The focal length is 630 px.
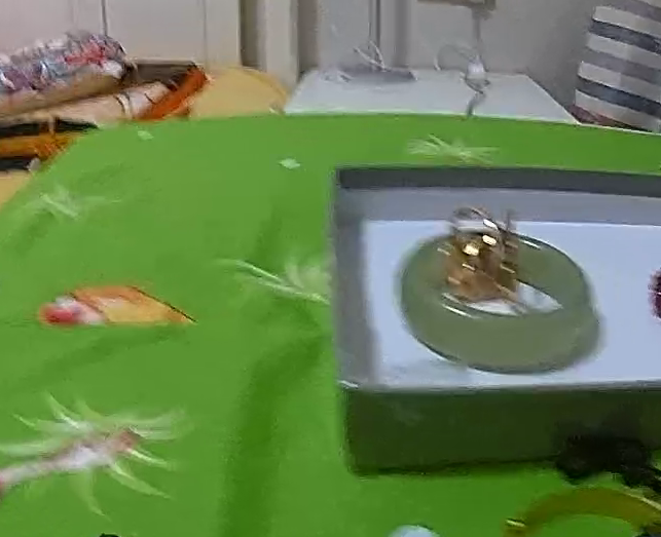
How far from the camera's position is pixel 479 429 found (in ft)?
0.57

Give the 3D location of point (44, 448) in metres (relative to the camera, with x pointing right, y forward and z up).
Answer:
(-0.099, 0.195, -0.058)

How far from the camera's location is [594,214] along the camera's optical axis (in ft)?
1.06

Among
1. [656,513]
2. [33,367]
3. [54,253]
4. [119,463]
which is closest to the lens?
[656,513]

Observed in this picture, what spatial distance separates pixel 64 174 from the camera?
1.390ft

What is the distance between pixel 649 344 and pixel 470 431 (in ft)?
0.35

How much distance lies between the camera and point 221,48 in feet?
4.52

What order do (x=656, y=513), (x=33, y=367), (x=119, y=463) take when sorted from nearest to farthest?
(x=656, y=513) → (x=119, y=463) → (x=33, y=367)

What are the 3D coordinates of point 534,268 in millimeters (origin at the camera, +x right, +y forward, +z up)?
(84, 254, 1)

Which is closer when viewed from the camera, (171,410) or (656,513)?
(656,513)

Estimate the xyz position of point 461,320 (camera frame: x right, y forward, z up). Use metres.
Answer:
(0.047, 0.224, -0.018)

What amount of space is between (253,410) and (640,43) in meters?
1.10

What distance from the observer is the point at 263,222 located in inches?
13.19

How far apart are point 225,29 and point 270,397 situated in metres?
1.30

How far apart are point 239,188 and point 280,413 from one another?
200 mm

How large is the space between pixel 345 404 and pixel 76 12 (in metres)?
1.47

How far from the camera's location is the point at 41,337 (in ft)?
0.82

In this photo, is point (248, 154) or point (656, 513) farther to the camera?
point (248, 154)

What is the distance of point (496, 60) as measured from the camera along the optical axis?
54.75 inches

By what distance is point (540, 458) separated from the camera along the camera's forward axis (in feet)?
0.60

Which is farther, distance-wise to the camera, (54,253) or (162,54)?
(162,54)

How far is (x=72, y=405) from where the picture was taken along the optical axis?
0.21 metres

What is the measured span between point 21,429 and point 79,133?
853 mm
